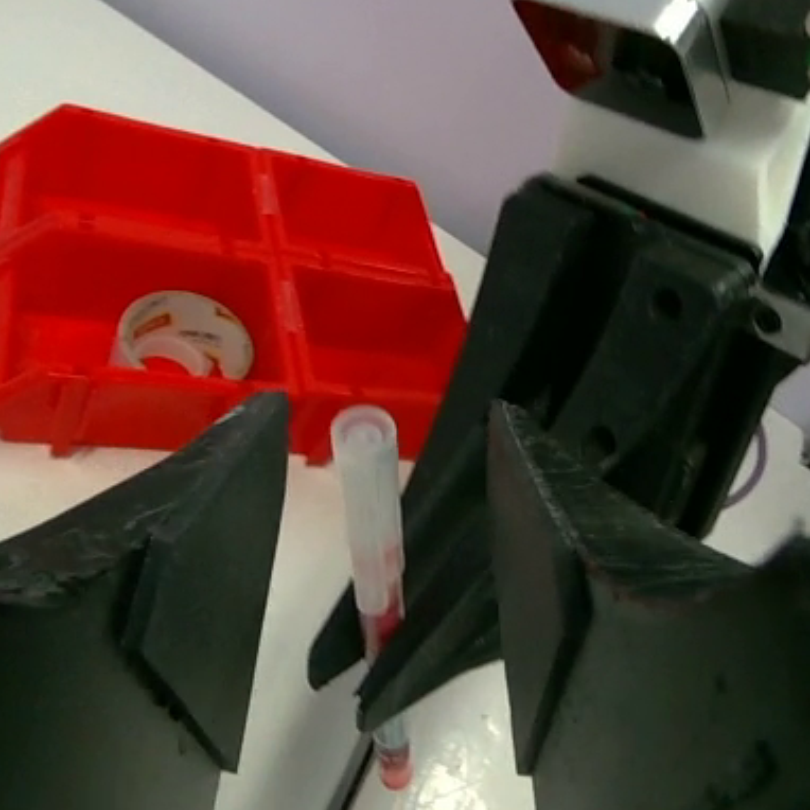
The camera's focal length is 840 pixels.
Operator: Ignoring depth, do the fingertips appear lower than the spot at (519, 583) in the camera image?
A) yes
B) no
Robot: B) no
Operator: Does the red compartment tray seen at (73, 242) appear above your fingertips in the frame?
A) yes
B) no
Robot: A) yes
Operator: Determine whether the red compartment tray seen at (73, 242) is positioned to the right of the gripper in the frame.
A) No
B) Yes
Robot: A) No
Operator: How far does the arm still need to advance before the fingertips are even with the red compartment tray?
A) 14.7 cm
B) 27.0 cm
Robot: B) 27.0 cm
